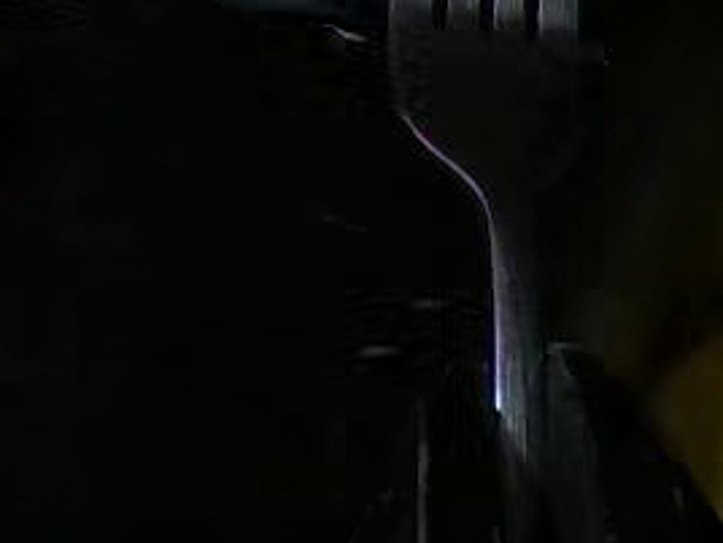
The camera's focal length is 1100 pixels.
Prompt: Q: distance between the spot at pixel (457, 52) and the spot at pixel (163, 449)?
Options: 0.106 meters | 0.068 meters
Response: 0.106 meters

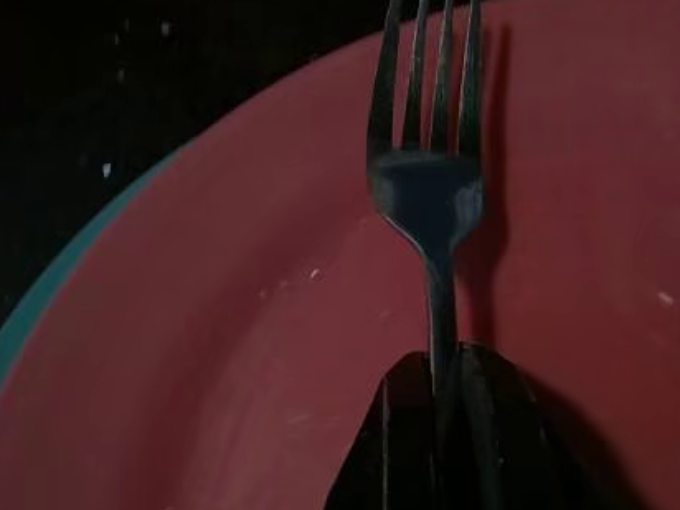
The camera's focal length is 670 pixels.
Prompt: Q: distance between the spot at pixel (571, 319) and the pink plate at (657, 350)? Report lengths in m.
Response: 0.016 meters

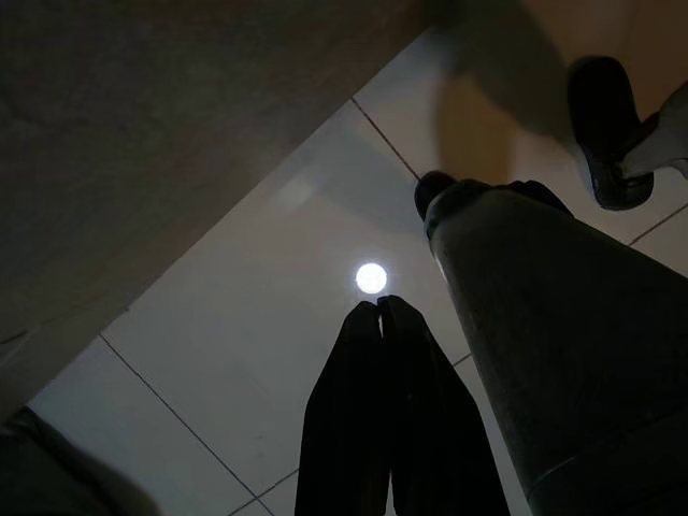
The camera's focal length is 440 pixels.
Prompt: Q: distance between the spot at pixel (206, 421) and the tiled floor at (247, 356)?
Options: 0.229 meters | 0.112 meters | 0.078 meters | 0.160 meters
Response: 0.160 meters

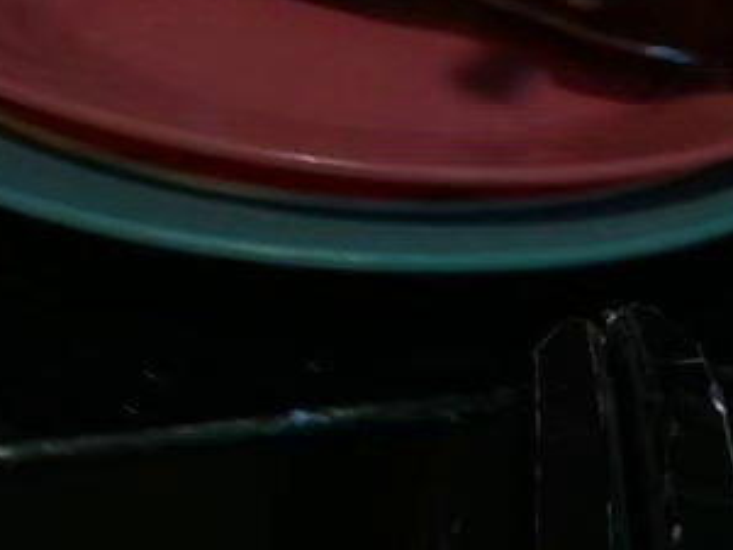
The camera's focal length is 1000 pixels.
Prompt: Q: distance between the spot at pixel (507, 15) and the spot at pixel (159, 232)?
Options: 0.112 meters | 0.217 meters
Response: 0.112 meters

